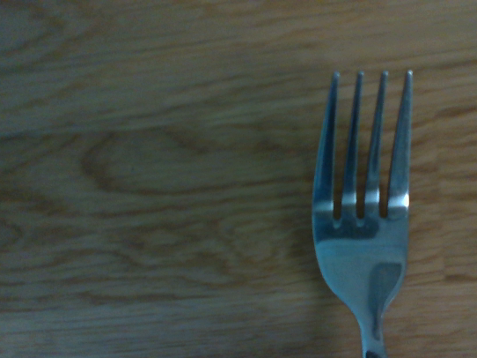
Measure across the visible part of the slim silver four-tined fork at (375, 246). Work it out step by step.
True span ≈ 2.6 cm
Edges: (315, 245), (408, 247)
Span in the image = sqrt((408 - 315)^2 + (247 - 245)^2) = 93 px
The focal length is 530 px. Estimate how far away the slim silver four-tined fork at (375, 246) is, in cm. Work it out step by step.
Distance = focal length * true span / span in the image = 530 * 2.6 / 93 = 14.8 cm
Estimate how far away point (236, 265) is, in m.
0.158
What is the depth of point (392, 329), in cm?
15.6
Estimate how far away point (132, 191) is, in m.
0.160
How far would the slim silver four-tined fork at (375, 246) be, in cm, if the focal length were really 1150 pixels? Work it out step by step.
Distance = focal length * true span / span in the image = 1150 * 2.6 / 93 = 32.2 cm
